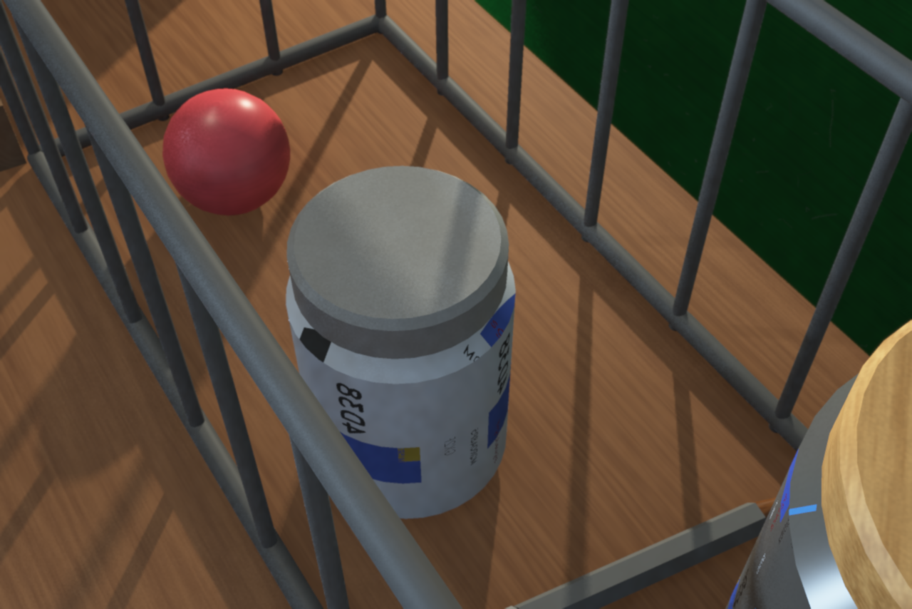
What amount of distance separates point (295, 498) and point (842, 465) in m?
0.200

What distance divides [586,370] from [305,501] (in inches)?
6.64

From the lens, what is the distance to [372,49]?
467mm

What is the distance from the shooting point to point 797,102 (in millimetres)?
715

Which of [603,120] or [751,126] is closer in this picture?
[603,120]

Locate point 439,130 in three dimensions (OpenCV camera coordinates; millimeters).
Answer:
(-6, -69, 435)

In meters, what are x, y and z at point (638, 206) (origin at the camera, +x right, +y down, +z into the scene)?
(0.068, -0.037, 0.408)

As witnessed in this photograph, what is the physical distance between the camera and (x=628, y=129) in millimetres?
898

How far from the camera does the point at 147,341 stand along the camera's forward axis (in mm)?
358

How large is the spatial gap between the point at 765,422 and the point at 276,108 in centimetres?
22.9

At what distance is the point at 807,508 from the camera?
0.179 metres

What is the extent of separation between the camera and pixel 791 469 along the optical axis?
18.9 centimetres

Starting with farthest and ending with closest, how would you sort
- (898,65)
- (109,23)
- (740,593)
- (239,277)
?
1. (109,23)
2. (239,277)
3. (898,65)
4. (740,593)

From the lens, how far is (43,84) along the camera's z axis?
285 mm

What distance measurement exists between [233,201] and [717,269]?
173 mm

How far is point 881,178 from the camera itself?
0.259 meters

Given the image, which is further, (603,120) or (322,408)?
(603,120)

